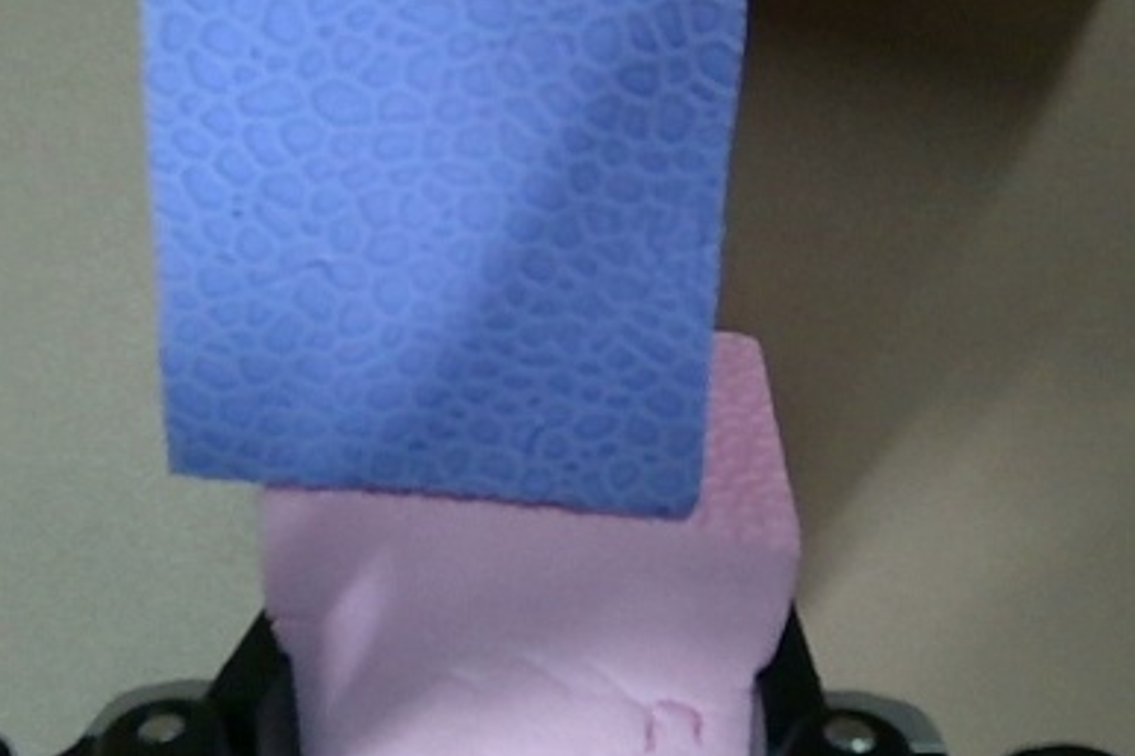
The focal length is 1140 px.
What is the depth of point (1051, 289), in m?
0.176
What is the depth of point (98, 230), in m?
0.181
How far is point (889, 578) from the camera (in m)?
0.191
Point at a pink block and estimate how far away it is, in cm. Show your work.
Position in the image: (527, 675)
Edges: (289, 647), (779, 627)
Apparent size = √((779 - 289)² + (647 - 627)²) = 490 px
Actual size ≈ 5.6 cm
Distance = focal length × actual size / apparent size = 1140 × 5.6 / 490 = 13.0 cm
